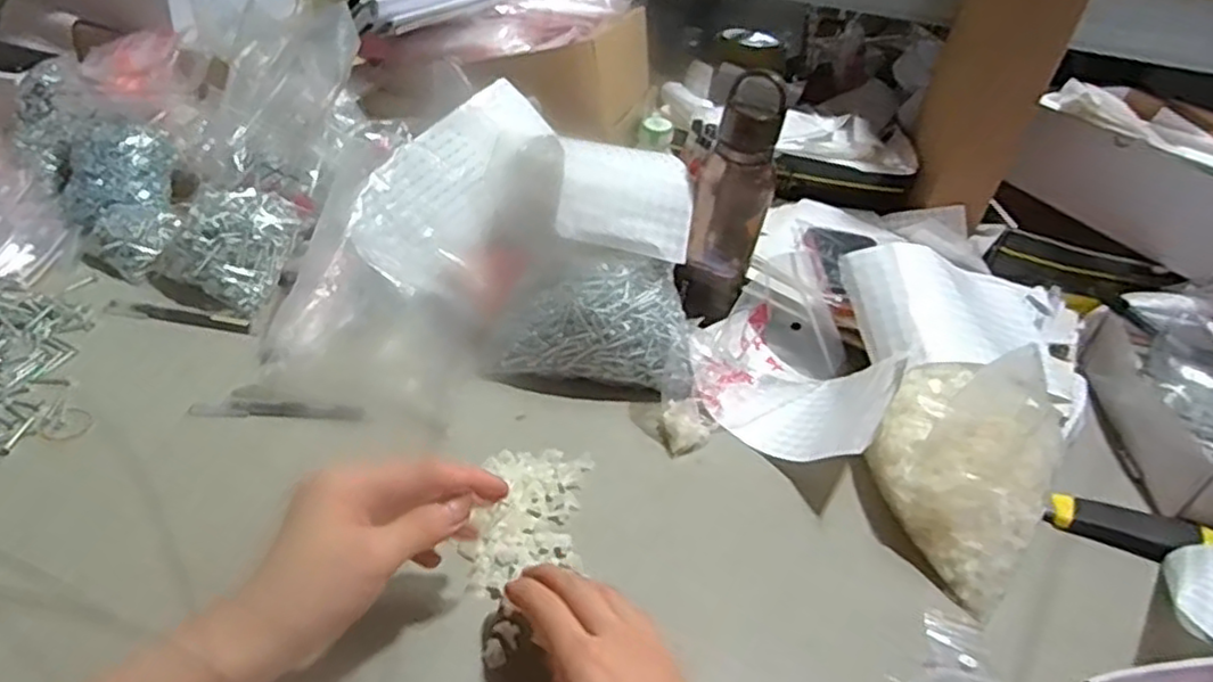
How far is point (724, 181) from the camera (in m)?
0.625
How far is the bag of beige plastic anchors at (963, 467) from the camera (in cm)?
54.1
